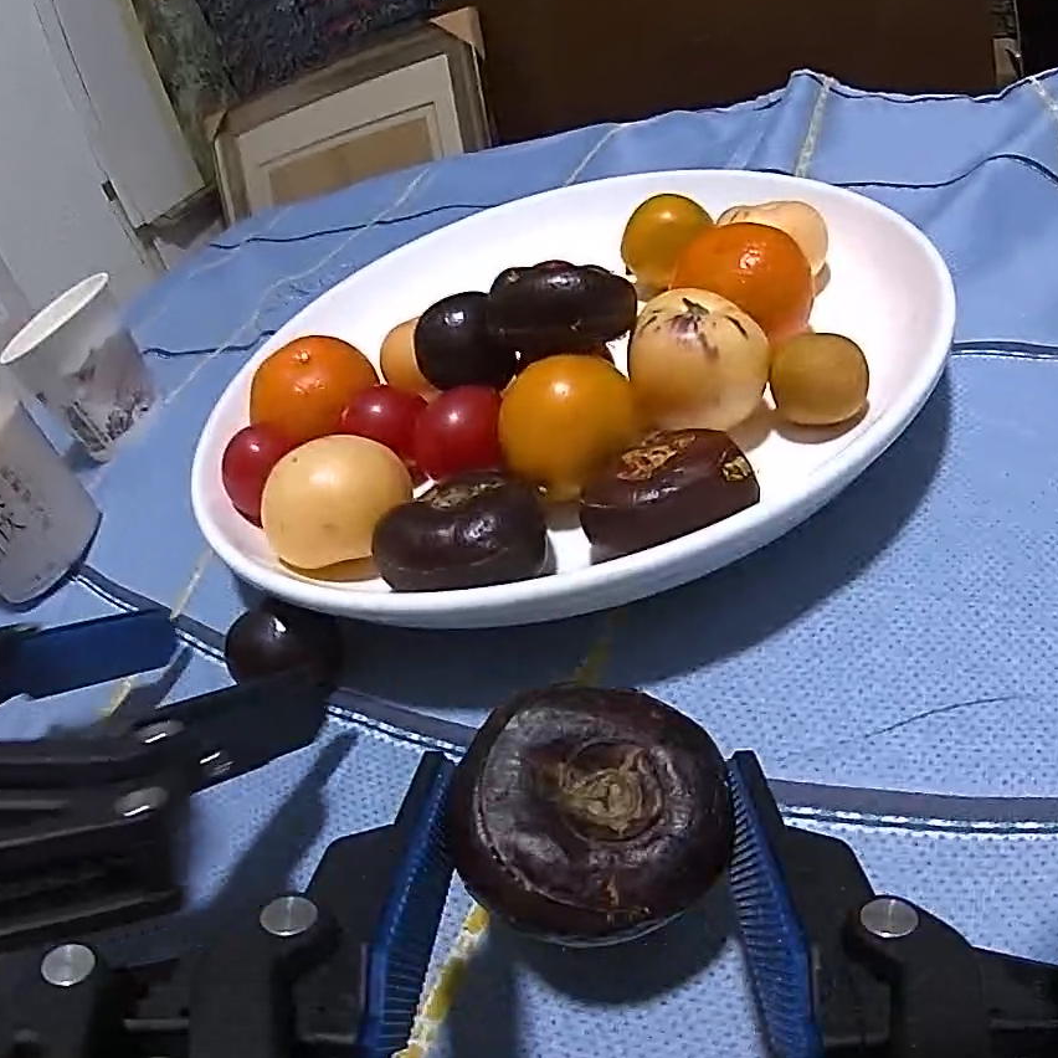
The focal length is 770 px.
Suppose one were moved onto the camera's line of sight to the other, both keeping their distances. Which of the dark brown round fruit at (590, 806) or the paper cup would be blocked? the paper cup
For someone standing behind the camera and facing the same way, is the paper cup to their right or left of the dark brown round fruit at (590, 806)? left
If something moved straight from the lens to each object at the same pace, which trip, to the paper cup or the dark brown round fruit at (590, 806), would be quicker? the dark brown round fruit
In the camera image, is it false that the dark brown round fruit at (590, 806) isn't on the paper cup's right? yes
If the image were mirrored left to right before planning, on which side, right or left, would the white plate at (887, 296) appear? left
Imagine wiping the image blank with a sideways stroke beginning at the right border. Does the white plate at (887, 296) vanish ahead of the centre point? yes
